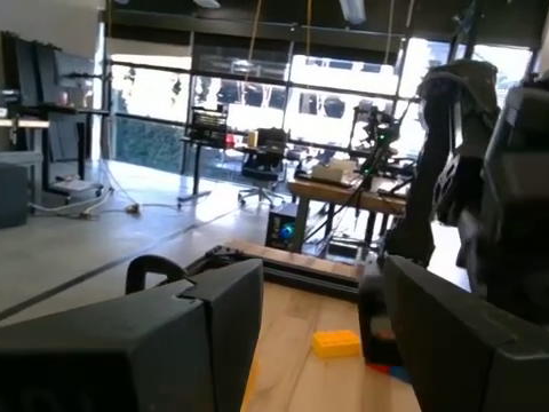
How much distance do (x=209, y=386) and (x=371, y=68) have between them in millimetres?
4671

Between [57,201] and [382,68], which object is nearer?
[57,201]

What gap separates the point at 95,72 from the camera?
453.4cm

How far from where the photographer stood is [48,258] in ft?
8.307

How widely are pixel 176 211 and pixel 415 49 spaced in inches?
127.24

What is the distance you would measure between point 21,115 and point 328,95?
120.10 inches

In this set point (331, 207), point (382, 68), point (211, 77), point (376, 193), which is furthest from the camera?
point (211, 77)

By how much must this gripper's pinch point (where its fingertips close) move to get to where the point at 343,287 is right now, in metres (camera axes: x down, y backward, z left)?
(0.133, -0.579, -0.116)

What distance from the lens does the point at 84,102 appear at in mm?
4347

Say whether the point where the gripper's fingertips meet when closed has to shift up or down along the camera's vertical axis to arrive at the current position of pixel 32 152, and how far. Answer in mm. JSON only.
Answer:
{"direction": "up", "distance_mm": 470}

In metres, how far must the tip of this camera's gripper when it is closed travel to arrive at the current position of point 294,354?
0.423

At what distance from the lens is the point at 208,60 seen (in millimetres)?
4669

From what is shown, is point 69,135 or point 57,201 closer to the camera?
point 57,201

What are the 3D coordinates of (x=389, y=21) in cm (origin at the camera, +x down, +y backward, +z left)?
(-210.3, -415.6, -131.3)

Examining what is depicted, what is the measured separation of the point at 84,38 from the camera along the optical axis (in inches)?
177.14

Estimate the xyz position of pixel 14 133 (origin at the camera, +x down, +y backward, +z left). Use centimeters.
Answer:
(-58.7, -306.0, 210.2)

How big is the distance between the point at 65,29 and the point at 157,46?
1.006m

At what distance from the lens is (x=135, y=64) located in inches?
188.52

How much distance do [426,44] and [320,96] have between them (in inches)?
51.65

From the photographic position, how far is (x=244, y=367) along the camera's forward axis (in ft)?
0.272

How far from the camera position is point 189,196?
436.5 cm

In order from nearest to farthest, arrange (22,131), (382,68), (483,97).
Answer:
(483,97)
(22,131)
(382,68)

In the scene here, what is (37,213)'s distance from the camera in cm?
336.8

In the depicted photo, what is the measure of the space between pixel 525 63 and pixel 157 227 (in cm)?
436.2

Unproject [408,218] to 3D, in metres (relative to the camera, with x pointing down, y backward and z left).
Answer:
(0.020, -0.601, -0.222)

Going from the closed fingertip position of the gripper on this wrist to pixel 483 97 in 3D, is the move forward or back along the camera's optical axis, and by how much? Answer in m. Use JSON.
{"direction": "forward", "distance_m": 0.281}

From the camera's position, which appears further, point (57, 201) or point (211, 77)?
point (211, 77)
